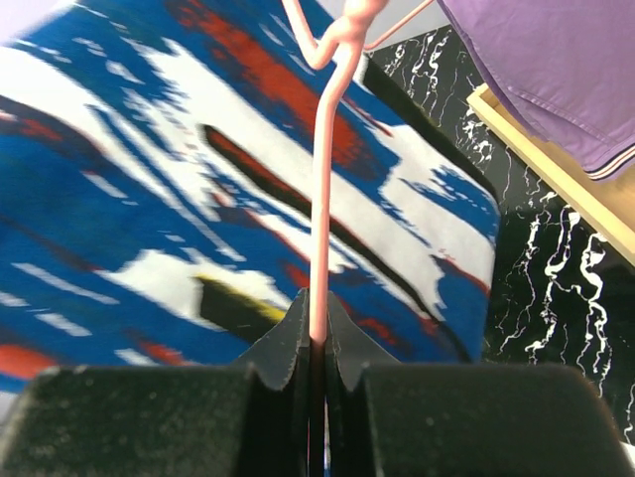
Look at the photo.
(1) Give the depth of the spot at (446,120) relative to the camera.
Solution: About 720 mm
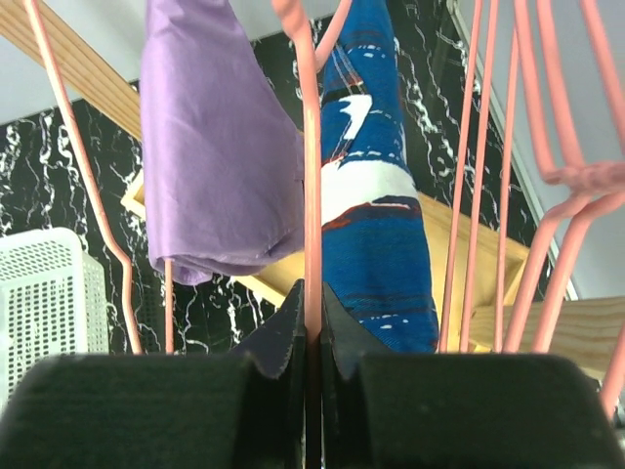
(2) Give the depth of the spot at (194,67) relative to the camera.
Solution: About 268 mm
